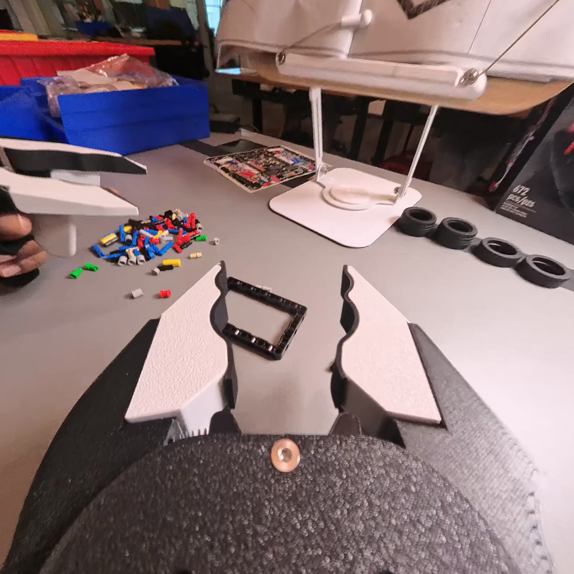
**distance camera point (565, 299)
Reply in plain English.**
Point (565, 299) is at a depth of 252 mm.

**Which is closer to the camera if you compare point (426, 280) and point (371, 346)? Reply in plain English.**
Between point (426, 280) and point (371, 346), the one that comes first in depth is point (371, 346).

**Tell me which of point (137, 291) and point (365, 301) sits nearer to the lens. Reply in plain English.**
The nearer to the camera, of point (137, 291) and point (365, 301), is point (365, 301).

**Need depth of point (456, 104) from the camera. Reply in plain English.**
By my estimate, point (456, 104) is 225 mm from the camera.

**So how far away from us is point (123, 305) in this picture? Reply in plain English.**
The image puts point (123, 305) at a depth of 223 mm.

